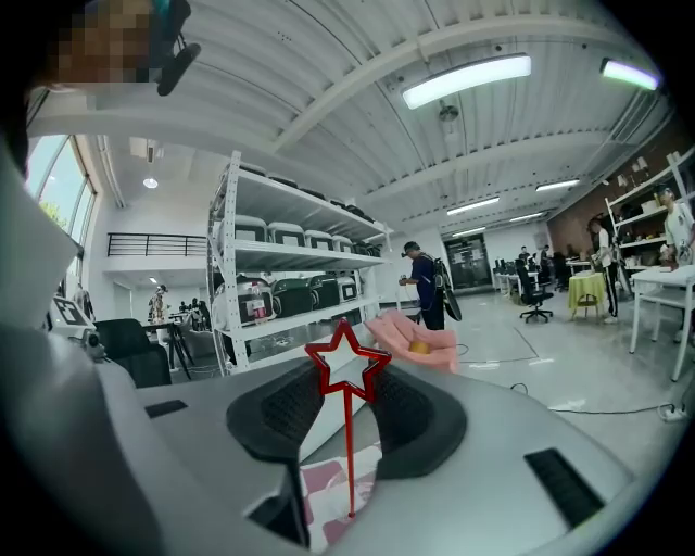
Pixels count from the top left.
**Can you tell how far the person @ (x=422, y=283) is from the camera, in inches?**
About 81.0 inches

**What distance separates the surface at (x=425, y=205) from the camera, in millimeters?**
About 3777 millimeters

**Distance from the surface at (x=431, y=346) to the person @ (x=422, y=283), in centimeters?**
About 90.3 centimeters

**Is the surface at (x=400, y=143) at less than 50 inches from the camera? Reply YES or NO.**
NO

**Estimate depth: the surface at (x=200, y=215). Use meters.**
About 4.709 meters

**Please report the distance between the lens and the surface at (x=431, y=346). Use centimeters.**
About 138.7 centimeters

